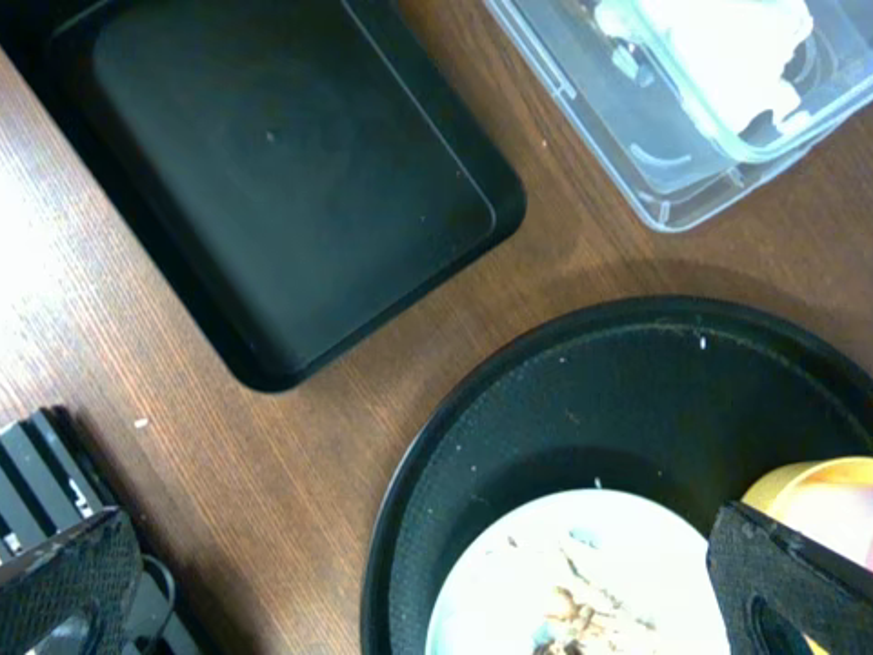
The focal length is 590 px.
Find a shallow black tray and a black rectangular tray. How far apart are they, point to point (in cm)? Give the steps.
Shallow black tray: pixel (659, 397), depth ≈ 36.5 cm
Black rectangular tray: pixel (304, 173), depth ≈ 35.7 cm
Gap across the image ≈ 25.7 cm
Depth gap = 36.5 - 35.7 = 0.8 cm
Distance = √(gap across the image² + depth gap²) = √(25.7² + 0.8²) = 25.7 cm
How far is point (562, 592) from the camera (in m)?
0.350
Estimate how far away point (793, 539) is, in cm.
7.8
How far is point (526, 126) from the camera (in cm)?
37.2
